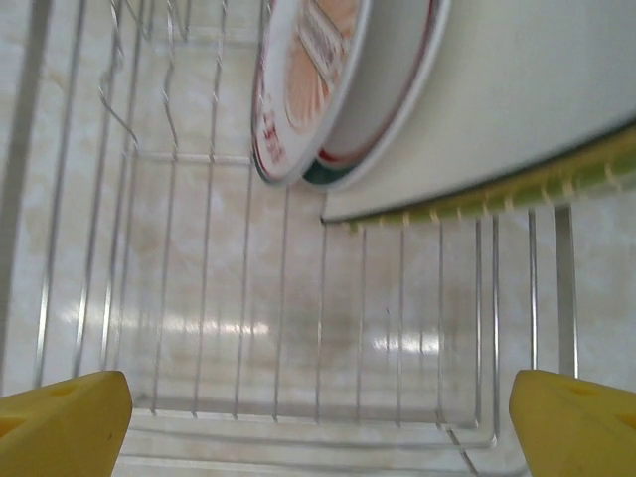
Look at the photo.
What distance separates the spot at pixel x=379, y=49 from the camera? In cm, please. 20.6 cm
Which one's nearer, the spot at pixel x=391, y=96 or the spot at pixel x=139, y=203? the spot at pixel x=391, y=96
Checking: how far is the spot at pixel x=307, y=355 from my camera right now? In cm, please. 31.3 cm
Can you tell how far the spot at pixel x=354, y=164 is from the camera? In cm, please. 22.3 cm
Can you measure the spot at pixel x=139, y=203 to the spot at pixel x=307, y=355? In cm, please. 18.8 cm
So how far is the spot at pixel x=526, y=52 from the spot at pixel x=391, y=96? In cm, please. 7.2 cm
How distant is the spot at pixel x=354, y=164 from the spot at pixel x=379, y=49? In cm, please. 6.1 cm
